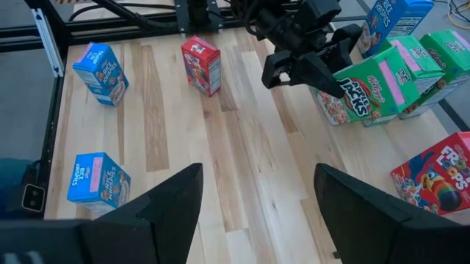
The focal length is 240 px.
Does the hand have to go higher or lower in its camera image to point at the blue box at (x=395, y=15)? -> up
Does the hand have to go higher or lower in its camera image to point at the red box at (x=201, y=55)? -> up
Does the hand have to go higher or lower in its camera image to point at the green box at (x=444, y=44)? -> up
